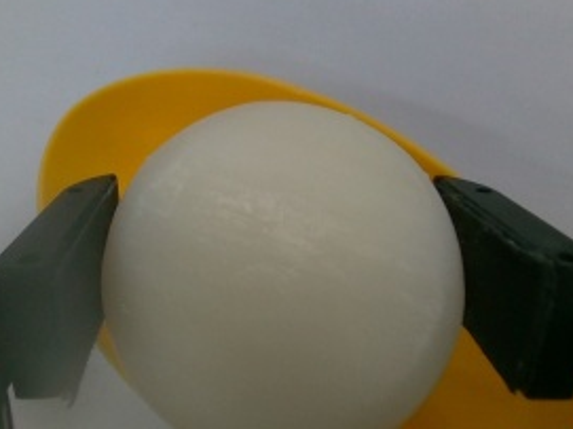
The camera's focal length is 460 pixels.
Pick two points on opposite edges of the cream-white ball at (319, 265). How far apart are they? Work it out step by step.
Real size: about 5.9 cm
Edges: (104, 265), (459, 265)
Size in the image = 459 - 104 = 355 px
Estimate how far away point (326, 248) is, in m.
0.068
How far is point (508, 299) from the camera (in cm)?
7.1
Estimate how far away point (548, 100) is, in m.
0.156
